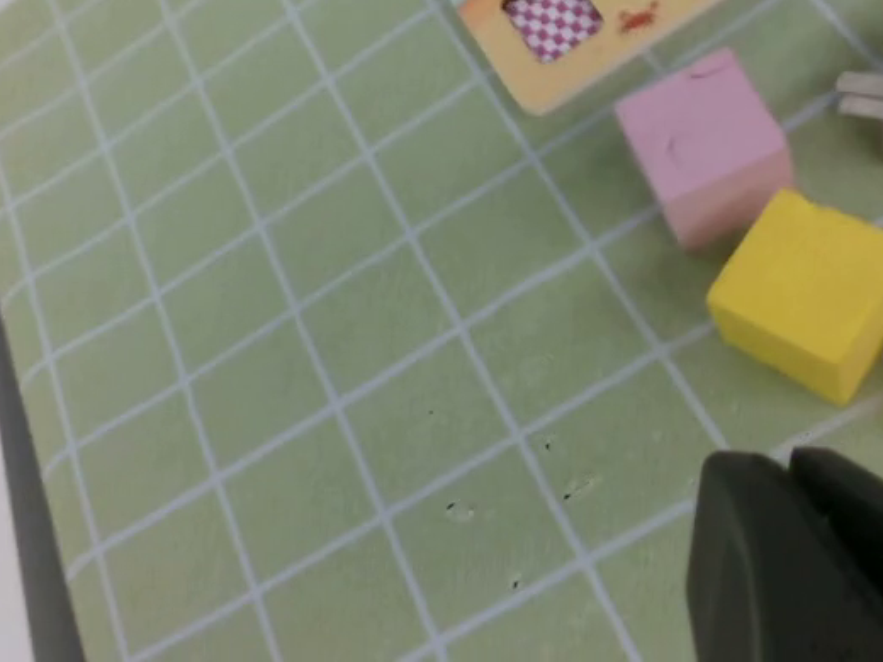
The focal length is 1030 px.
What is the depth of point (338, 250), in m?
0.371
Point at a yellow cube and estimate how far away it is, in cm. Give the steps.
Pixel: (815, 292)
Endpoints: (769, 364), (857, 218)
Span in the image = √((857 − 769)² + (364 − 218)²) = 170 px
Physical span ≈ 4.5 cm
Depth = focal length × physical span ÷ span in the image = 1030 × 4.5 ÷ 170 = 27.3 cm
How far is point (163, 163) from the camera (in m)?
0.426
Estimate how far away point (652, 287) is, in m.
0.314
